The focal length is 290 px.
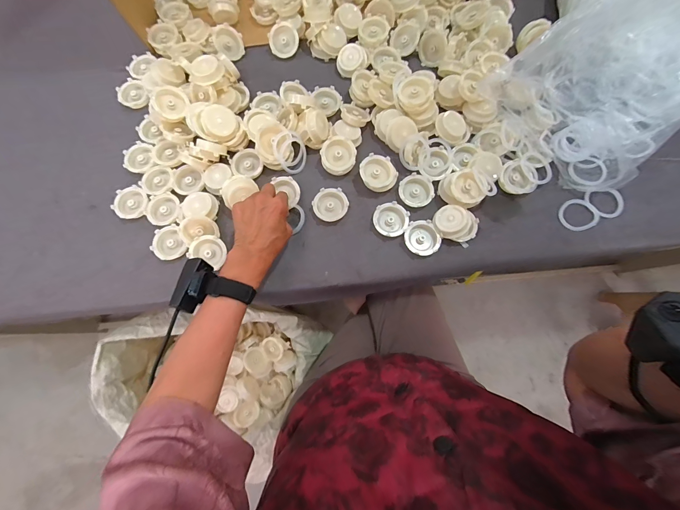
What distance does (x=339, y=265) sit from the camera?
0.474 m

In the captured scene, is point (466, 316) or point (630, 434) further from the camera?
point (466, 316)

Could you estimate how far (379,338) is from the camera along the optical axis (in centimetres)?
57.6

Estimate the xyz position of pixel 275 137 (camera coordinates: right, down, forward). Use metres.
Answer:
(-0.107, -0.195, 0.478)

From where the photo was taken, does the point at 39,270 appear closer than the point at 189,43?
Yes

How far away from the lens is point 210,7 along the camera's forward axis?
56.3 cm

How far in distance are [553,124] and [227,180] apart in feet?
1.917

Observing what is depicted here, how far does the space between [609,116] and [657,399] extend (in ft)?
1.655

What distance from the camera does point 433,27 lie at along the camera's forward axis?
55.9 centimetres

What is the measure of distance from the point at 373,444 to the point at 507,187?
1.482ft

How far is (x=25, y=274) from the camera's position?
0.485 m

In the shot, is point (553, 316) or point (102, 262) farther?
point (553, 316)

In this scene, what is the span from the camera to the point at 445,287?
3.821ft

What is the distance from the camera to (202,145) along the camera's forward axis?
0.484 m

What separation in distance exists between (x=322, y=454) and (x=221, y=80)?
0.600 m

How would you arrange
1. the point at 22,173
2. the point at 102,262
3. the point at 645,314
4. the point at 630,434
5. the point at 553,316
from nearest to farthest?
the point at 645,314
the point at 630,434
the point at 102,262
the point at 22,173
the point at 553,316

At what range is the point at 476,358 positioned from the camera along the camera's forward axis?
3.679 feet

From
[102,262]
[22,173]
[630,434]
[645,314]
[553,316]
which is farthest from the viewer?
[553,316]

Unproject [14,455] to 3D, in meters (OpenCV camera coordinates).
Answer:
(-1.210, 0.745, 1.068)

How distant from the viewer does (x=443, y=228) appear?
1.534 feet

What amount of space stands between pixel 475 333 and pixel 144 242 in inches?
44.28

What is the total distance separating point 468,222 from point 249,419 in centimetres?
60.3

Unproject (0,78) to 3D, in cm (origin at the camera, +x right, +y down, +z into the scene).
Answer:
(-69.0, -36.0, 58.4)
